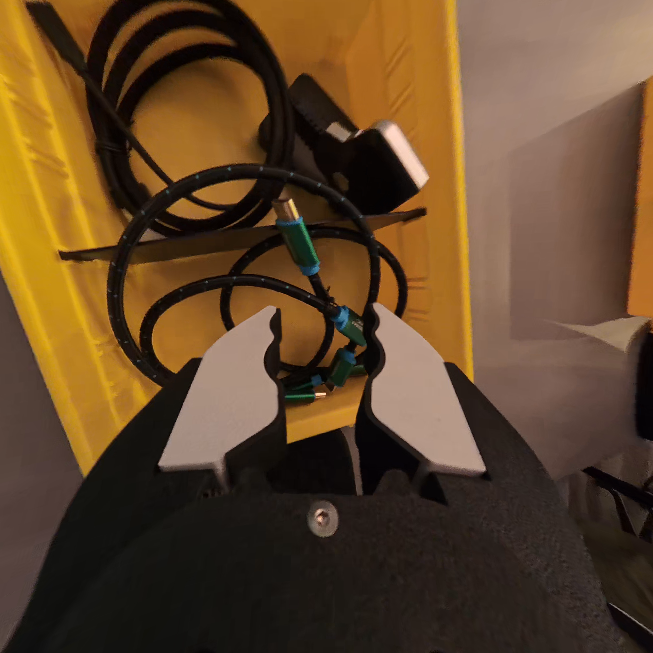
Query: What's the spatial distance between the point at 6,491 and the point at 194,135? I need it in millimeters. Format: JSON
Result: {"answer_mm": 298}
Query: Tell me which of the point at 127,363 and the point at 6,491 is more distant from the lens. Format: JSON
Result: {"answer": "point at 6,491"}
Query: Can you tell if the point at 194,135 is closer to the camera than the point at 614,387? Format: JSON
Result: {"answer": true}
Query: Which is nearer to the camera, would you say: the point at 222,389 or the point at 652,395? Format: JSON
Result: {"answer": "point at 222,389"}
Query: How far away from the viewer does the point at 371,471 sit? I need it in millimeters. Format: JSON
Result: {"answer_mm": 275}
